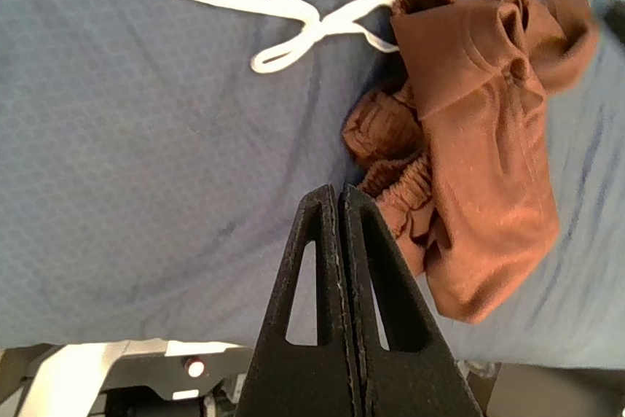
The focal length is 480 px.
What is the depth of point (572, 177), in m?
0.581
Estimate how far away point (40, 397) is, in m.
0.597
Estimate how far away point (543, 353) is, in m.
0.694
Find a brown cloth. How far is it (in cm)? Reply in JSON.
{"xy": [443, 137], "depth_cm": 30.7}
